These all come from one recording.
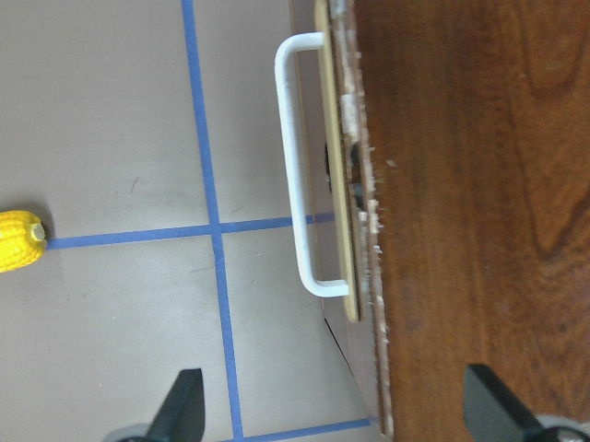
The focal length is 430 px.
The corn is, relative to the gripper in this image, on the left.
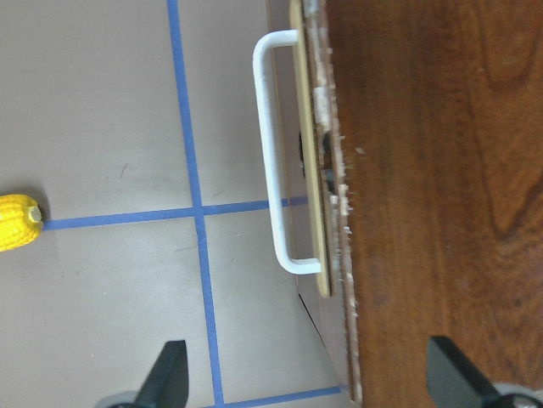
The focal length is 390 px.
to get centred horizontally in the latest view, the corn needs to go right.
